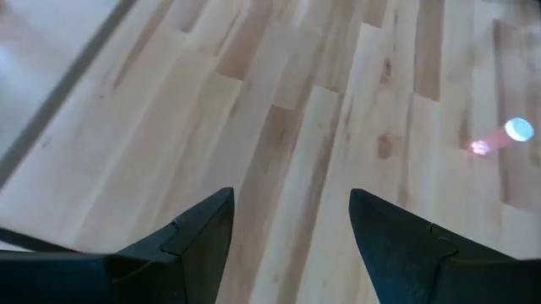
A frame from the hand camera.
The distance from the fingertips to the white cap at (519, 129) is 13.0 in.
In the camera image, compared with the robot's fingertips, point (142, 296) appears lower.
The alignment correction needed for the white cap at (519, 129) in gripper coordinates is 10.4 in to the right and 0.8 in down.
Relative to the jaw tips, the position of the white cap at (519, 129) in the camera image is higher.
